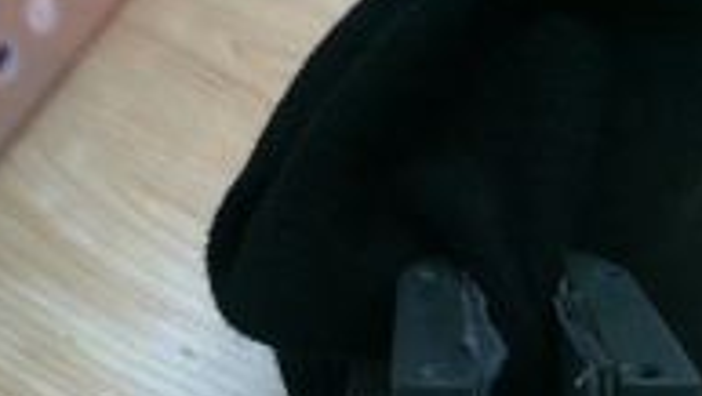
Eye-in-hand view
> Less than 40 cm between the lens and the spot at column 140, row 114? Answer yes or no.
yes
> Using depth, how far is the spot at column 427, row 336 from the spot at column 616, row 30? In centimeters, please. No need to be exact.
Around 4 cm.
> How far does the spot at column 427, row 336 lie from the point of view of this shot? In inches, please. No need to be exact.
3 in, roughly.
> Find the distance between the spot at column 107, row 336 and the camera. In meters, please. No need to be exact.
About 0.18 m from the camera.
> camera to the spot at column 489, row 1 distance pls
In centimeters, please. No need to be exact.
Around 9 cm.
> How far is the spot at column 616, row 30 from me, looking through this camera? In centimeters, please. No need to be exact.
9 cm or so.
